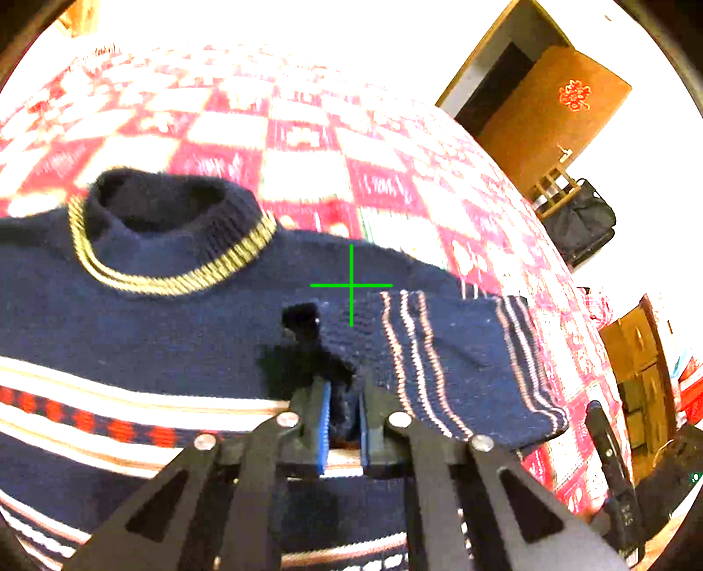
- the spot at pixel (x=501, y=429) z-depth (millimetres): 140
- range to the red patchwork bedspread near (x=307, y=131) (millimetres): 301
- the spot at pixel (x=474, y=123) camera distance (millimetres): 2686
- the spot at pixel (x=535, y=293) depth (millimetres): 332
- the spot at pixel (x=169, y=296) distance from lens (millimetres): 130
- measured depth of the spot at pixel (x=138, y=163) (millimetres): 171
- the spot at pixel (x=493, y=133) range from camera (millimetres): 1846
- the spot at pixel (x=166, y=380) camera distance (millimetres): 109
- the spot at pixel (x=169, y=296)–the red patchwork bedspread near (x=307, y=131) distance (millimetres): 283
